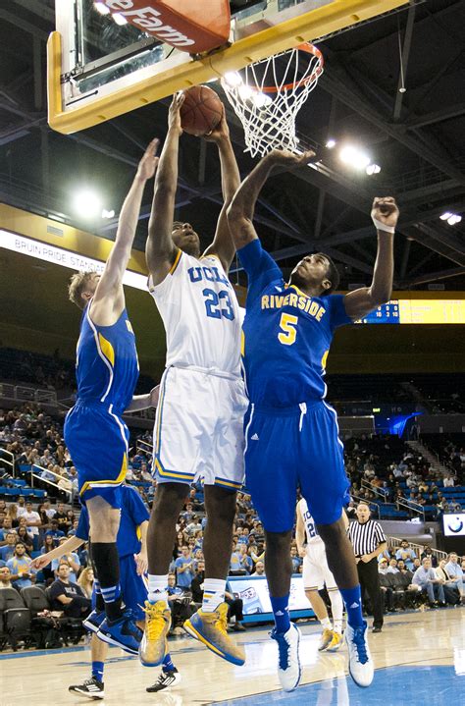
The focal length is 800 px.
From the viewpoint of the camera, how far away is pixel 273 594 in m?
4.49

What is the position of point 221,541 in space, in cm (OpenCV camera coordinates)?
(-6, 106, 450)

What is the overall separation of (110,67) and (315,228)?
1816cm

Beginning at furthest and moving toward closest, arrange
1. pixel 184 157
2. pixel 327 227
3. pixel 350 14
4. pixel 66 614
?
pixel 327 227, pixel 184 157, pixel 66 614, pixel 350 14

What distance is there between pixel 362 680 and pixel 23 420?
59.2 feet

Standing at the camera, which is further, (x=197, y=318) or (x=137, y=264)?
(x=137, y=264)

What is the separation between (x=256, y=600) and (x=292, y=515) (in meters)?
9.42

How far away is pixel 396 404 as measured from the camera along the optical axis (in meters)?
35.5

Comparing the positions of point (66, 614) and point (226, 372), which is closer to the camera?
point (226, 372)

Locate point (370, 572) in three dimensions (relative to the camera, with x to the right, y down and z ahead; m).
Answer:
(2.04, 3.25, 11.86)

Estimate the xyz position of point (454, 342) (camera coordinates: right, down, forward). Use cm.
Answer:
(964, -47, 3481)

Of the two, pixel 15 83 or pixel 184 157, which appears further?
pixel 184 157

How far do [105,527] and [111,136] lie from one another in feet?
51.3

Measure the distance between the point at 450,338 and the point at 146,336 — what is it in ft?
43.6

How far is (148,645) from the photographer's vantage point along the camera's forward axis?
13.5 ft

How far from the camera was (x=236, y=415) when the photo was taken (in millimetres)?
4559

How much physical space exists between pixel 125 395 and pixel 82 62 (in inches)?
86.8

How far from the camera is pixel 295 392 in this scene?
4422 mm

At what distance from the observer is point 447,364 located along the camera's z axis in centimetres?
3641

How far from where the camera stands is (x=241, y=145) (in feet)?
60.8

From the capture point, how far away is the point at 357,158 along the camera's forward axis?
18.0m

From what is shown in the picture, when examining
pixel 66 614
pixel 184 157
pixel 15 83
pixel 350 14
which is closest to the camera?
pixel 350 14

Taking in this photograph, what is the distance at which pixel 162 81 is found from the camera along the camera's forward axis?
4844 millimetres
